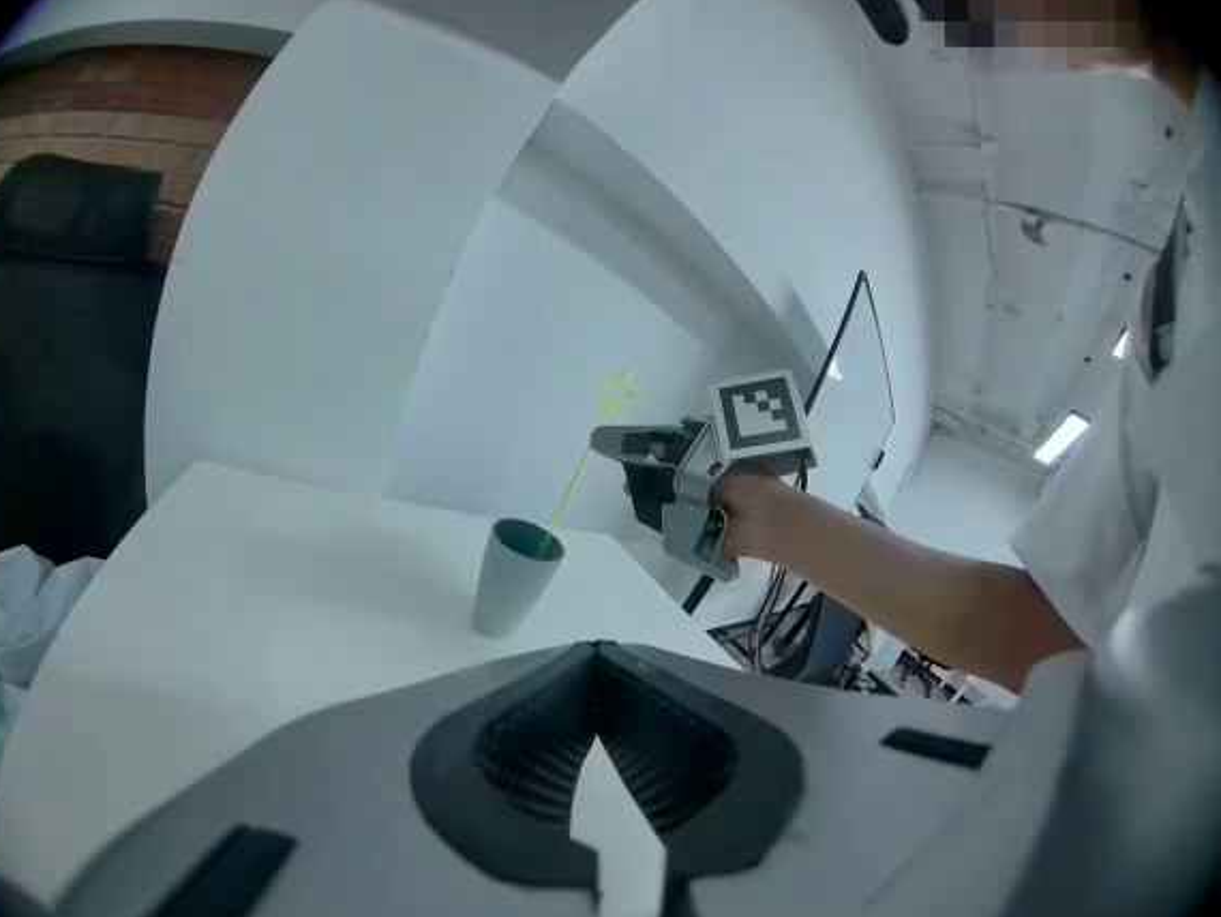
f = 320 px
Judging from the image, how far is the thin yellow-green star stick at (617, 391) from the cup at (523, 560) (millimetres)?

The cup at (523, 560) lies at a distance from the thin yellow-green star stick at (617, 391) of about 625mm.

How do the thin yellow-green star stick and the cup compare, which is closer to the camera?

Of the cup and the thin yellow-green star stick, the one nearer the lens is the cup.

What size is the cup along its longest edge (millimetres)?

The actual length of the cup is close to 123mm.

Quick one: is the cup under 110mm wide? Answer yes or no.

Yes.

